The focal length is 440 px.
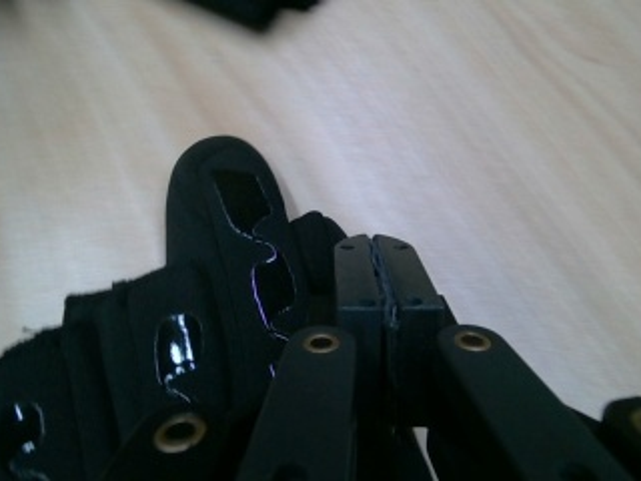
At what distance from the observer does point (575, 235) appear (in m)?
0.125

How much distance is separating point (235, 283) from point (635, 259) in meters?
0.114

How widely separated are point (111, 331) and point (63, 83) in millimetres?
90

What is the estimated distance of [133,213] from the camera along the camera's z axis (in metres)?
0.122

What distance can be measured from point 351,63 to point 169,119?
6.2cm

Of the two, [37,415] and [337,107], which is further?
[337,107]

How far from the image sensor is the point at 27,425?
0.083 m

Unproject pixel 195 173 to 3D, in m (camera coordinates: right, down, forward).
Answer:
(-0.032, -0.017, 0.113)

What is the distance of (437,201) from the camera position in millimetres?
127

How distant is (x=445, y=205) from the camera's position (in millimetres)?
127

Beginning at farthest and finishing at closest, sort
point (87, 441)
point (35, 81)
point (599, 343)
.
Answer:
point (35, 81) → point (599, 343) → point (87, 441)

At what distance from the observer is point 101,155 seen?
0.128m

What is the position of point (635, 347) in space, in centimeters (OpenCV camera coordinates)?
(8.5, 2.9, 11.4)

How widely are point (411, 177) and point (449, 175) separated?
12 millimetres

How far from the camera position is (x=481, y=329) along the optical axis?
71 mm

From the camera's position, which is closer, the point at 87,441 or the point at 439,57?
the point at 87,441

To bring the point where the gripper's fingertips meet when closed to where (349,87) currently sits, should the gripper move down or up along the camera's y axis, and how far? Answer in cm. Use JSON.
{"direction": "up", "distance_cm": 5.6}

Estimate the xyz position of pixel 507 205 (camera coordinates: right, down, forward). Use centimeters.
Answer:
(5.6, -1.0, 12.8)

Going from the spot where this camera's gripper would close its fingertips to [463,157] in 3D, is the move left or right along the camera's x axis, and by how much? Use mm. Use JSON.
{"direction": "right", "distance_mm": 32}

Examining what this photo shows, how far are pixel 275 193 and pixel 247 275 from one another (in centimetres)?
2.5

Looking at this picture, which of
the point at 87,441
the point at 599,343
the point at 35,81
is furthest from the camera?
the point at 35,81

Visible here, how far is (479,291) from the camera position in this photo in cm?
11.8

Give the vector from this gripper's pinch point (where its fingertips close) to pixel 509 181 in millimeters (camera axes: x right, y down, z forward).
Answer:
(46, -25, 19)

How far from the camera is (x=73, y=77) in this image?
13.8cm

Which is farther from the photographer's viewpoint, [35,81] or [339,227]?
[35,81]

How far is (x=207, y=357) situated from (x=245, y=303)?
0.043 feet

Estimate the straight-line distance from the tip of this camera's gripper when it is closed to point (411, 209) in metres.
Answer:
0.025
